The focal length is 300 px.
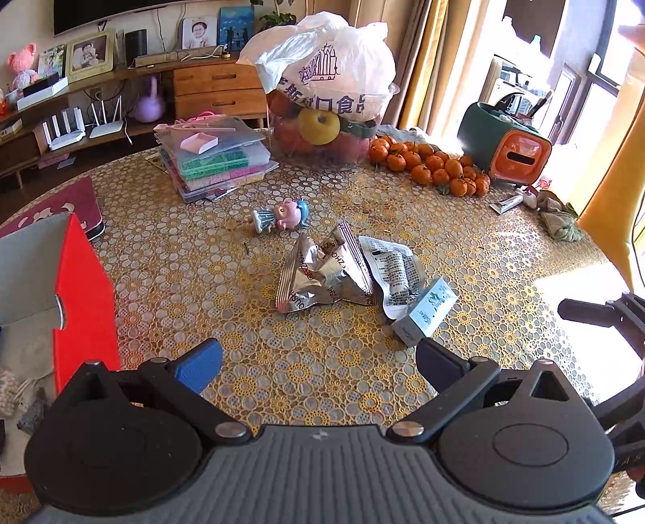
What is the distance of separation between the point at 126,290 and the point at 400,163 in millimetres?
461

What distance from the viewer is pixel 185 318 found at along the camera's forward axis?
265 millimetres

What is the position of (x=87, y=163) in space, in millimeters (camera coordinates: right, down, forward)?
(-1298, -582, 1240)

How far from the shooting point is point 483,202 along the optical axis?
0.49 m

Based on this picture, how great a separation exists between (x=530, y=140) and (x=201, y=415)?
69.1 cm

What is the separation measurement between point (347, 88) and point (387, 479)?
42.3 cm

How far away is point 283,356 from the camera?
256 millimetres

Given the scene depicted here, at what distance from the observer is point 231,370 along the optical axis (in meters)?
0.24

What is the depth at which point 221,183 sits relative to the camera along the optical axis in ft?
1.28

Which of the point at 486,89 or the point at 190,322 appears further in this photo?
the point at 486,89

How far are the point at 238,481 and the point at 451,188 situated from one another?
53.2cm

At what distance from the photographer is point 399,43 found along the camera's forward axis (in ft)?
3.65

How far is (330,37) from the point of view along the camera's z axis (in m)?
0.33

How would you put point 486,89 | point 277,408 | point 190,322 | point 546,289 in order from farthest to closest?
point 486,89, point 546,289, point 190,322, point 277,408

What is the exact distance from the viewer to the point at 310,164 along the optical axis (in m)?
0.48

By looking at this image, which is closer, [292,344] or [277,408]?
[277,408]

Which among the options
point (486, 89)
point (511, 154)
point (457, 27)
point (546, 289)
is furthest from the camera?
point (486, 89)

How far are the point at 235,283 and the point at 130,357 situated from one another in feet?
0.43

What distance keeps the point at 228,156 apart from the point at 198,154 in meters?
0.04

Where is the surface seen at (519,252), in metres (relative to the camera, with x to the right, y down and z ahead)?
(0.322, -0.024, 0.408)

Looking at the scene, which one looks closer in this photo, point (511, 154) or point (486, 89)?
point (511, 154)

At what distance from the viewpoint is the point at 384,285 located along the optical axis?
304 mm

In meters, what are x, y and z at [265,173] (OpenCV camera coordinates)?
(-0.084, -0.145, 0.445)
